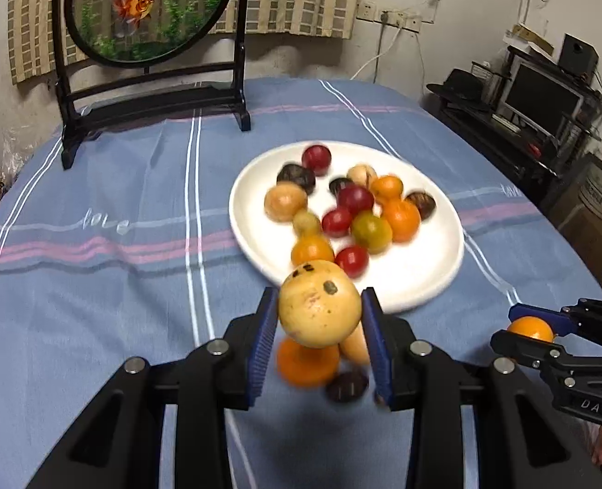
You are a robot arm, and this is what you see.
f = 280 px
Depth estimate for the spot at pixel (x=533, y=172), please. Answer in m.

0.776

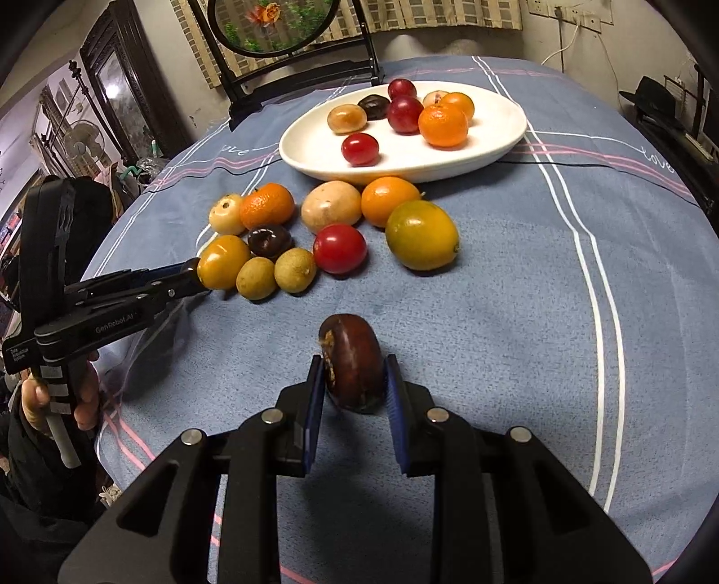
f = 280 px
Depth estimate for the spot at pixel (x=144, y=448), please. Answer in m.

0.122

